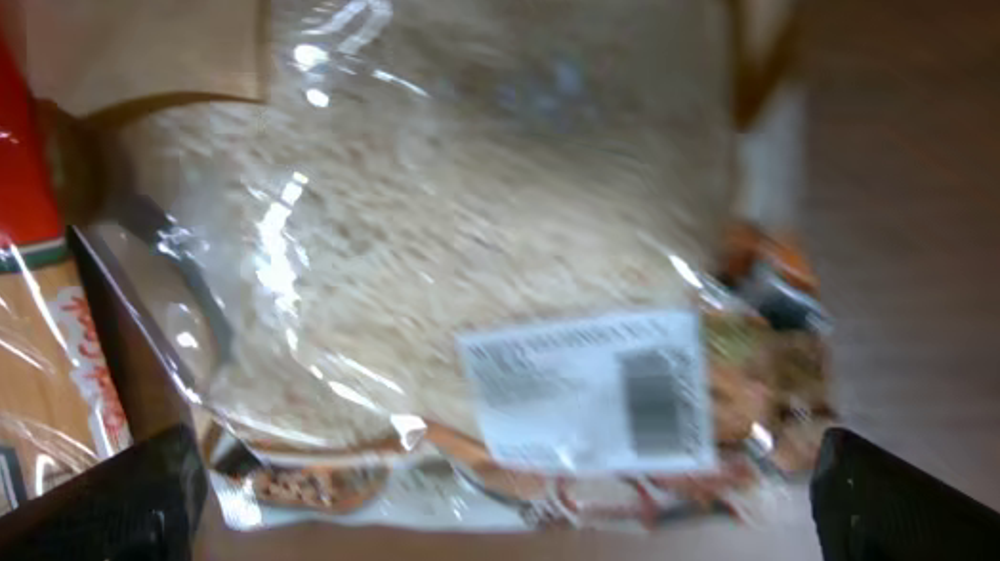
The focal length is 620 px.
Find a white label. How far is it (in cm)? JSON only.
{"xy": [588, 386], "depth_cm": 13.0}
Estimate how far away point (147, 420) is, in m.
0.17
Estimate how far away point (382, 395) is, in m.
0.14
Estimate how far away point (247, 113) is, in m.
0.11
